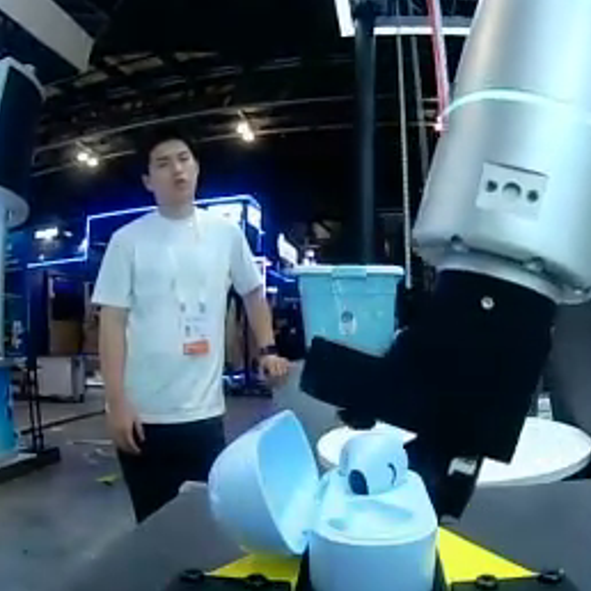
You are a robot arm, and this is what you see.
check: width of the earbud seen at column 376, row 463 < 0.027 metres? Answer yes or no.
Yes

